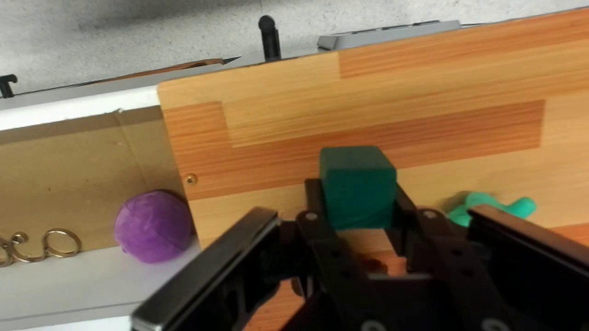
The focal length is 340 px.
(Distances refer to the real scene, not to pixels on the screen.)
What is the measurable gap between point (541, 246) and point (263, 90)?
14.9 centimetres

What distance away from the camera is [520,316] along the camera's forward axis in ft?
0.237

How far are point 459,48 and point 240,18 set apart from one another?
63.8 cm

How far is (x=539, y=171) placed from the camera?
216 mm

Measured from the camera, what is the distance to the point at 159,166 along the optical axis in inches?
12.46

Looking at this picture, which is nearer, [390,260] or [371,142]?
[371,142]

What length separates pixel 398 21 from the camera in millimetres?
731

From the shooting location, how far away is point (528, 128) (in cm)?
20.6

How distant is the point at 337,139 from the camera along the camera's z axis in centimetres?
20.8

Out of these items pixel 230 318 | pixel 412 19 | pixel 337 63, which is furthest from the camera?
pixel 412 19

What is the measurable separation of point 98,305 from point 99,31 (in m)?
0.679

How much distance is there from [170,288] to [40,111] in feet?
0.647

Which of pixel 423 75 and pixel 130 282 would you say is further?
pixel 130 282

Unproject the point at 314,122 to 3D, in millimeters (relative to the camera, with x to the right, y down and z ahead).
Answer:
(12, -26, 204)

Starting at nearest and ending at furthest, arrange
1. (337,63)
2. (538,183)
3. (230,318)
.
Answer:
(230,318) → (337,63) → (538,183)

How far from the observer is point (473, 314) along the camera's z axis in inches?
2.86

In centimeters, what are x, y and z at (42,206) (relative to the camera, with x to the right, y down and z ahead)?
(-24.6, 3.9, 33.0)

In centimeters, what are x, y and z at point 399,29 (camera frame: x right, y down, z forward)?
(9.1, -11.9, 29.3)

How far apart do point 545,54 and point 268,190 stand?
7.06 inches

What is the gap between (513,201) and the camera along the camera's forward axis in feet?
0.731

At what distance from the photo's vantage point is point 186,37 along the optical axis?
0.748m

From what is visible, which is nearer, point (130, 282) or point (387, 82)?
point (387, 82)

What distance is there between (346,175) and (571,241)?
0.077 meters
